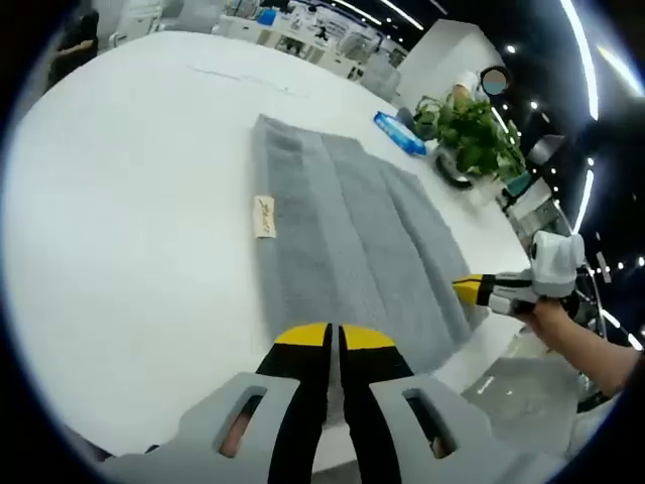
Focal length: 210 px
[request] As seen in the photo, which lies farther from the camera: the spot at <188, 235> or the long grey strip at <343, 252>?
[reply] the long grey strip at <343, 252>
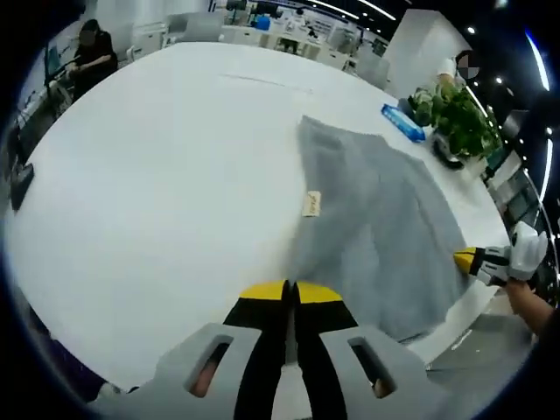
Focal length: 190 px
[request] As seen in the photo, which lies farther from the camera: the spot at <251, 181> or the spot at <198, 255>?
[reply] the spot at <251, 181>
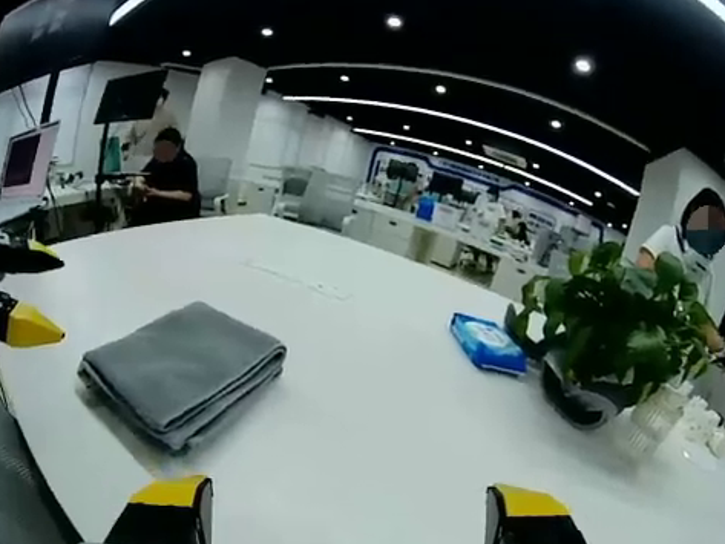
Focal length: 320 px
[request] As seen in the photo, which lies farther from the camera: the spot at <169, 302> or the spot at <472, 293>?
[reply] the spot at <472, 293>
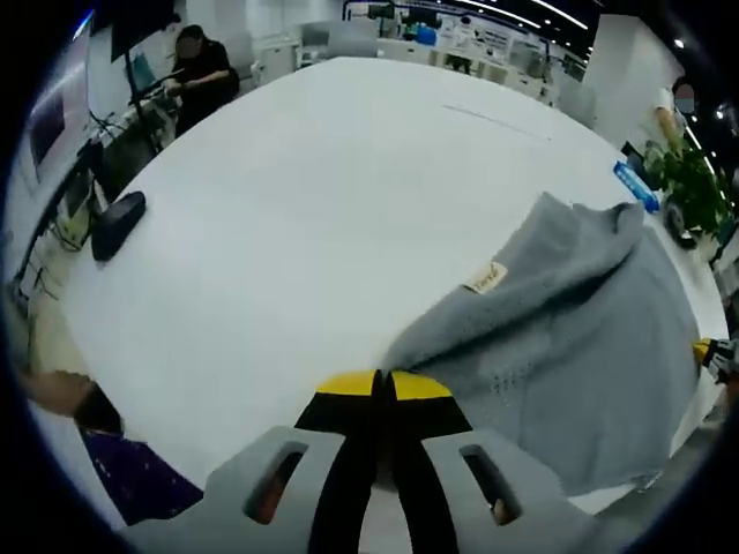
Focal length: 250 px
[request] As seen in the photo, which lies farther from the camera: the spot at <351, 402> or the white table at <312, 197>?
[reply] the white table at <312, 197>
